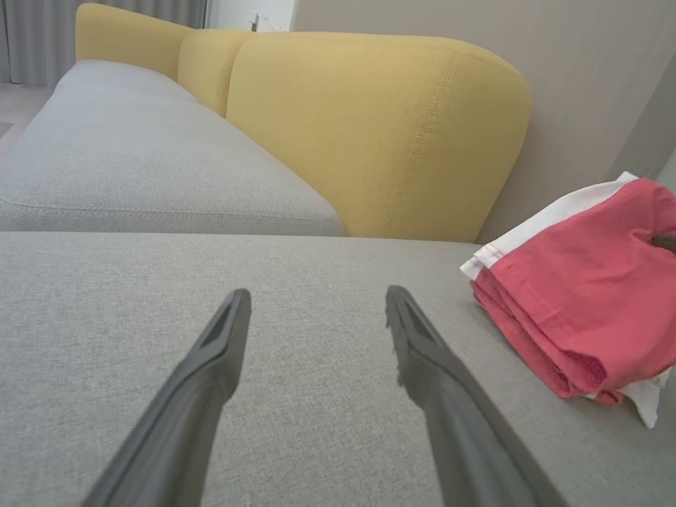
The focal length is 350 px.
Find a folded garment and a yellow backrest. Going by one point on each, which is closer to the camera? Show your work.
Folded garment: pixel (603, 302), depth ≈ 26.2 cm
Yellow backrest: pixel (372, 127), depth ≈ 65.7 cm
Compare the depths: 26.2 < 65.7
Closer to the camera: folded garment
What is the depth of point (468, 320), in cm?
31.9
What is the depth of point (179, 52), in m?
2.208
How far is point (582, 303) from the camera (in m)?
0.269
